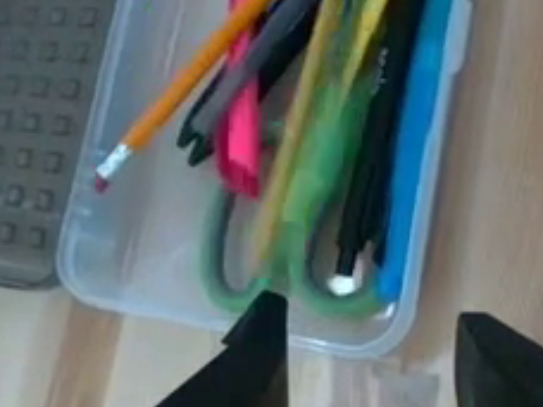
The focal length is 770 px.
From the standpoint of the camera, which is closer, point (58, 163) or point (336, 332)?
point (336, 332)

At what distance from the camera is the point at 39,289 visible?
1.045ft

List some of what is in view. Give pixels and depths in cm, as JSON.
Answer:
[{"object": "blue pen", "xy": [417, 79], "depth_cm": 26.7}, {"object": "pink pen", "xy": [239, 141], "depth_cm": 28.5}, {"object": "orange pencil", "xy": [236, 22], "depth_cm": 29.1}]

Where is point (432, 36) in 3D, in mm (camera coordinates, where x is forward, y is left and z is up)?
(266, -56, 58)

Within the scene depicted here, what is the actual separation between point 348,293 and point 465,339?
0.170 metres

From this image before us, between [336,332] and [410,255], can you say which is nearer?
[410,255]

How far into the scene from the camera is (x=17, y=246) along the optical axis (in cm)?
34.2

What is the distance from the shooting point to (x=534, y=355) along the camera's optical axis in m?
0.088

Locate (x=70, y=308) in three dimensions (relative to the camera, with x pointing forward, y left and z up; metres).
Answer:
(0.329, 0.084, -0.044)

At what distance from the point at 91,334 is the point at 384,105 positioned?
15.3 centimetres

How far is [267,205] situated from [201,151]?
39 millimetres

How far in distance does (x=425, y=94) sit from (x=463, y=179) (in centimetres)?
3.5

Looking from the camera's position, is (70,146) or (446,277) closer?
(446,277)

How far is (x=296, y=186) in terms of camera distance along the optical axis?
276 mm

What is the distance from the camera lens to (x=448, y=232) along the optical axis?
270 mm

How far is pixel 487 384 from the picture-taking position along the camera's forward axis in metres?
0.089

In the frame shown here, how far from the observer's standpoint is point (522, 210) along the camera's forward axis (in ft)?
0.859

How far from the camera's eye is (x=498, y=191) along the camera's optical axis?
0.266 meters
